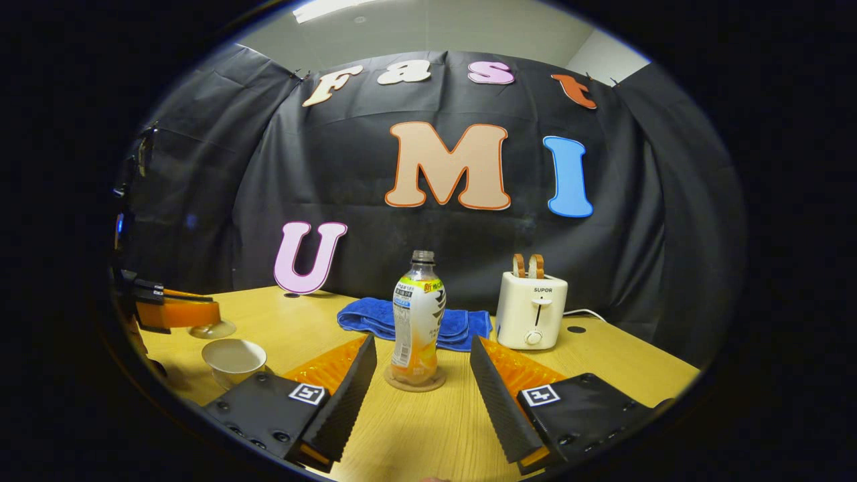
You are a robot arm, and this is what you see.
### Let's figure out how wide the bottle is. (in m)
0.056 meters

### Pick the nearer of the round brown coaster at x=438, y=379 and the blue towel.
the round brown coaster

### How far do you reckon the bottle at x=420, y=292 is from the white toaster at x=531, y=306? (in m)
0.243 meters

